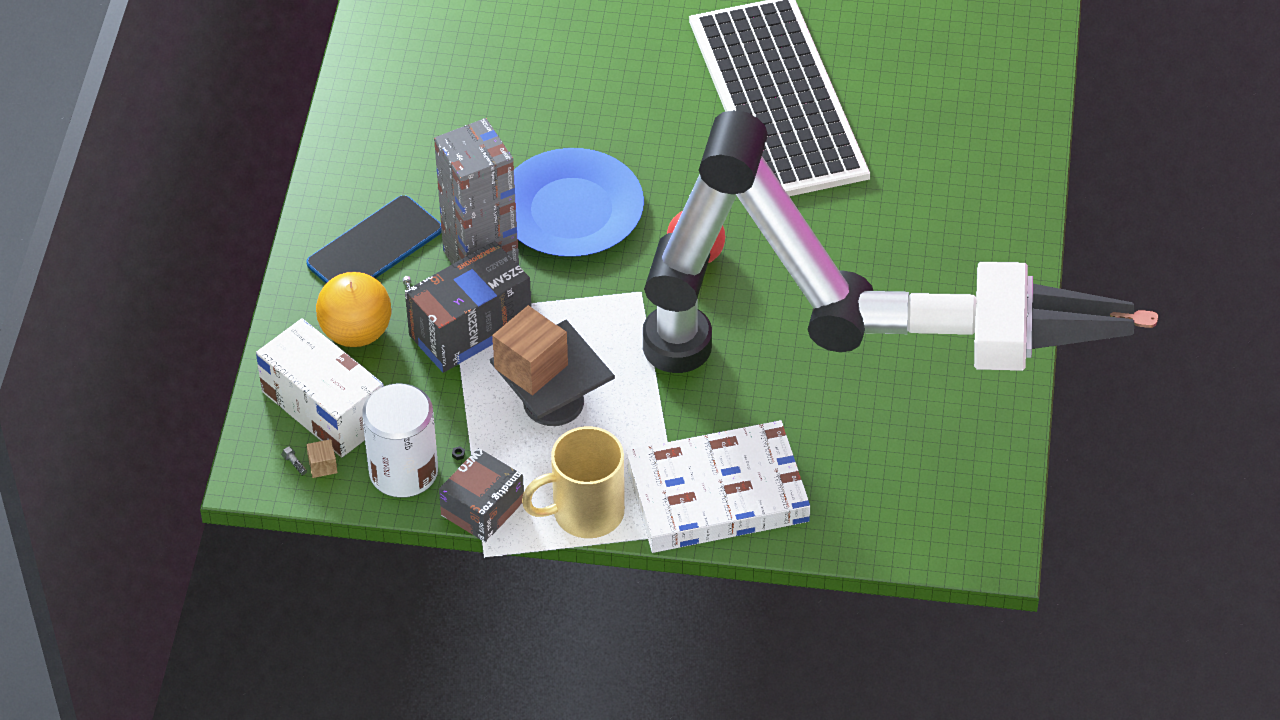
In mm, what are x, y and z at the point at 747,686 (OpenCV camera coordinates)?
(140, 424, 4249)

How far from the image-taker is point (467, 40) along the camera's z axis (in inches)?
154.26

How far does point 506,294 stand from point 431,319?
90 millimetres

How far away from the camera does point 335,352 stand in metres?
3.527

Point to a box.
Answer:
(466, 305)

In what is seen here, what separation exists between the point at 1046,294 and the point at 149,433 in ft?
4.020

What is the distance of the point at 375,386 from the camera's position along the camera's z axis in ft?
11.473

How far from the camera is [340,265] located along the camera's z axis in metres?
3.686

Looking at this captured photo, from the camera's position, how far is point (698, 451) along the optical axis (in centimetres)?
349.0

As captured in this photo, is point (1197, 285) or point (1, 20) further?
point (1, 20)

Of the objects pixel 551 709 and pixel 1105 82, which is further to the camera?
pixel 1105 82

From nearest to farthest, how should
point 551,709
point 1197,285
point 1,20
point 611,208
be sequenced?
point 611,208 → point 551,709 → point 1197,285 → point 1,20

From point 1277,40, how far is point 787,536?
6.077 ft

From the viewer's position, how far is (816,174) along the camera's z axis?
375.6 cm

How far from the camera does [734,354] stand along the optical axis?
3611 mm

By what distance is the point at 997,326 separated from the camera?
3.363 meters

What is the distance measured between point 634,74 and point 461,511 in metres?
0.690

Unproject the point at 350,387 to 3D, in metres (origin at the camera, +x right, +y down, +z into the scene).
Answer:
(-0.309, 0.029, 3.496)

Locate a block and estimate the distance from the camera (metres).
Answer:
[530,350], 3.460 metres
